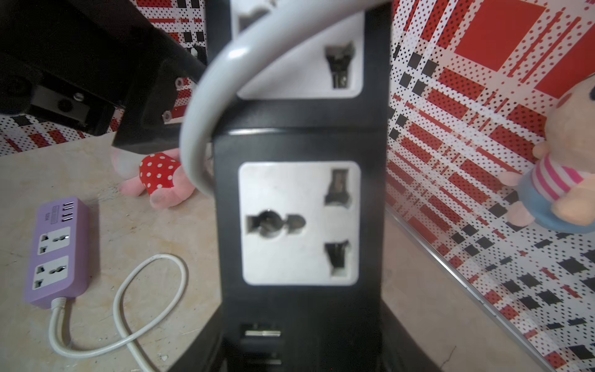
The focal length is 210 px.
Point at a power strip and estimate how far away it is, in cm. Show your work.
Pixel: (59, 262)
Edge pixels: (54, 298), (69, 197)
Apparent size = √((69 - 54)² + (298 - 197)²) = 102 px
True size ≈ 15.5 cm
Depth = focal length × true size / apparent size = 210 × 15.5 / 102 = 31.9 cm
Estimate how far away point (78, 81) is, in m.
0.102
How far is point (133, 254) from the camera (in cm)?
34.7
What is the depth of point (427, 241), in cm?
49.2
